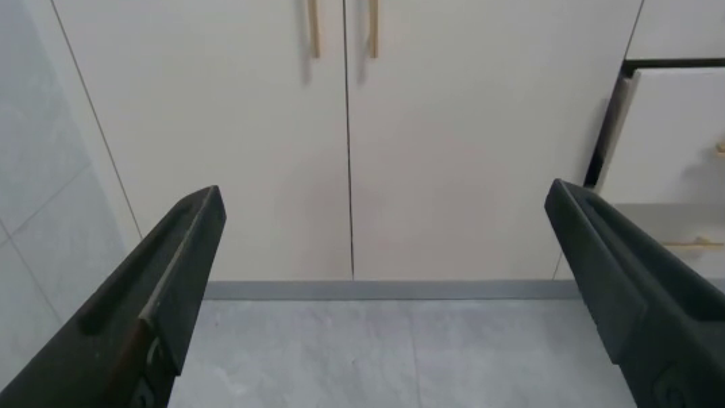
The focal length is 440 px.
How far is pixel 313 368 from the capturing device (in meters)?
0.87

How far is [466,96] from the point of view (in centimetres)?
68.2

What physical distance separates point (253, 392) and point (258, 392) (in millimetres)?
10

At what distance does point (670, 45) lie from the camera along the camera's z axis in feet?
2.09

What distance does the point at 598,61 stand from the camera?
0.65m

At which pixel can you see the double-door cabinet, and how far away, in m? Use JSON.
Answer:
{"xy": [195, 104], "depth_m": 0.685}

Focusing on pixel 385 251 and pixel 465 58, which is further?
pixel 385 251

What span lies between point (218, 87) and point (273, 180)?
0.591ft

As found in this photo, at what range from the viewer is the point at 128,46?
63.2cm

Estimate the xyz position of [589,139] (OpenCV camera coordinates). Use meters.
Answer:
(0.371, -0.105, 0.724)

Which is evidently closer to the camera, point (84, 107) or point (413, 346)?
point (84, 107)

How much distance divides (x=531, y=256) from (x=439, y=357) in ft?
0.90

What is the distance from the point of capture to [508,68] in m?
0.66

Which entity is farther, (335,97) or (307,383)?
(307,383)

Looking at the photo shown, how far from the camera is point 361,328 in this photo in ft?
3.12

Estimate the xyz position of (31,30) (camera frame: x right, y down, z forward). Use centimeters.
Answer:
(-46.5, -24.4, 60.9)

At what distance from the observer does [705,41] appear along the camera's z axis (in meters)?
0.64

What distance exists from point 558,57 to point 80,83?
2.354 feet
